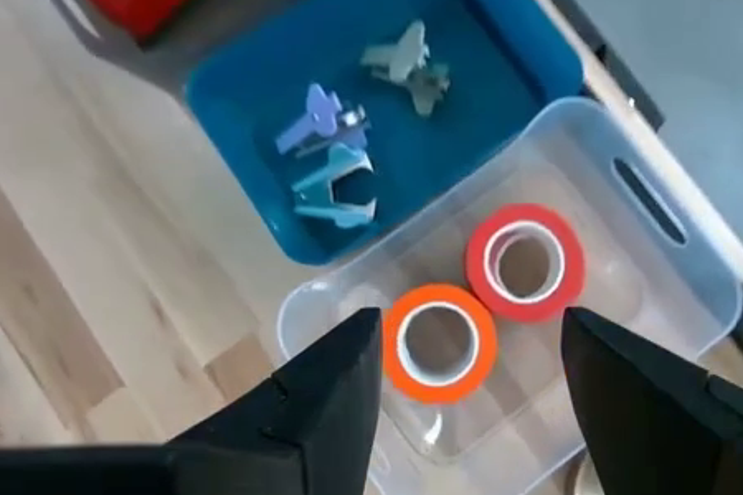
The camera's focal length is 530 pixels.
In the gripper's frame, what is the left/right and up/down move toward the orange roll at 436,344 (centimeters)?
left 0.7 and down 10.9
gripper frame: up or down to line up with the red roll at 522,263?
down
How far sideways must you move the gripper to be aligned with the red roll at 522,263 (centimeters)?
right 4.1
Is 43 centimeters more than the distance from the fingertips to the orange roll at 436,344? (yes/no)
Yes.
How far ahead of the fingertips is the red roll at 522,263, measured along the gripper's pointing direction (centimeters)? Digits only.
17.9
